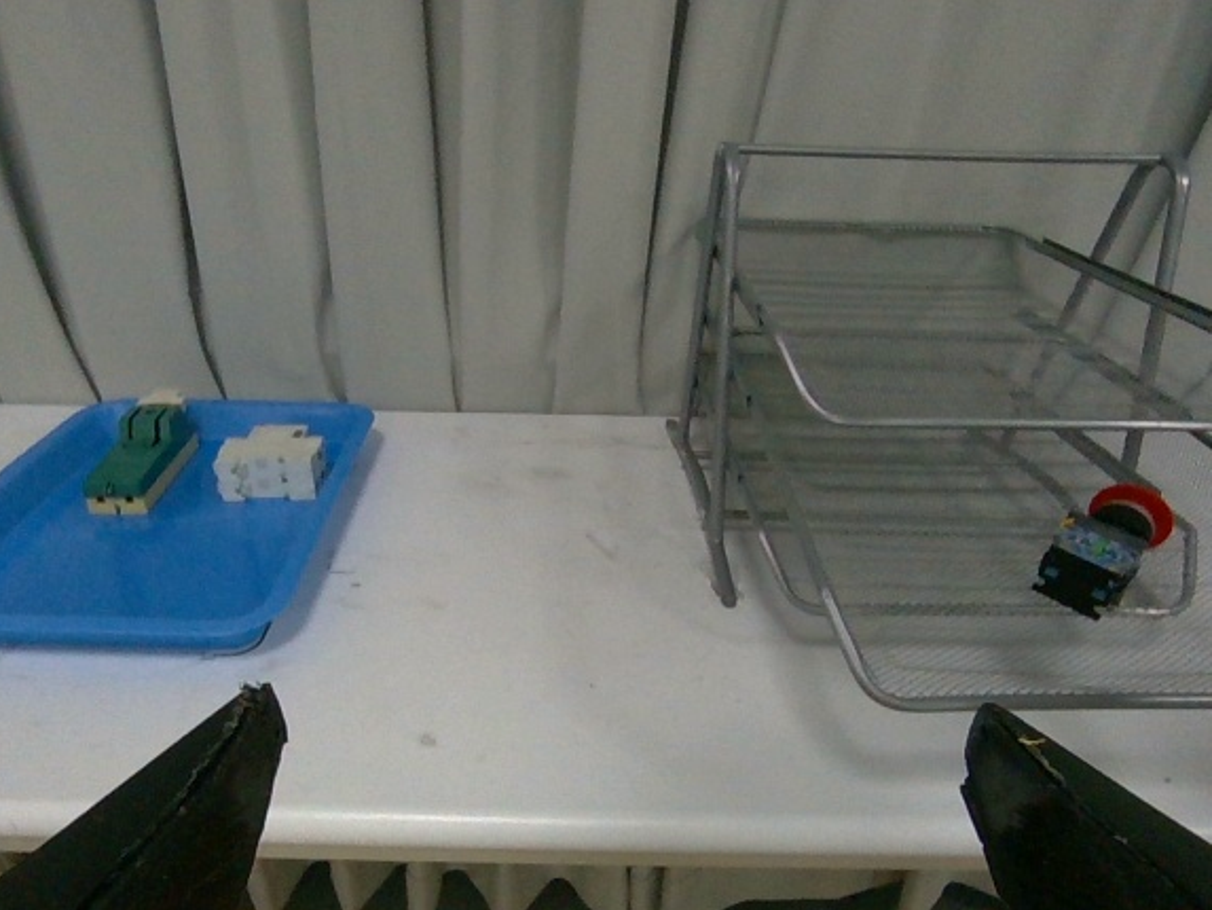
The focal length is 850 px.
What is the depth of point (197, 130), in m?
0.627
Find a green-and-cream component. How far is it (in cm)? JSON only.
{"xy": [142, 451], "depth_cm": 67.0}
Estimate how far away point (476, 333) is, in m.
0.714
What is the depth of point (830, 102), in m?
0.610
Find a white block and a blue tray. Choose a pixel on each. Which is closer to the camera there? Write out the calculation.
White block: at (265, 460), depth ~ 64.7 cm
Blue tray: at (47, 572), depth ~ 56.8 cm
Comparison: 56.8 < 64.7
Answer: blue tray
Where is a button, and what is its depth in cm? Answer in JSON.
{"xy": [1107, 555], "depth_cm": 39.3}
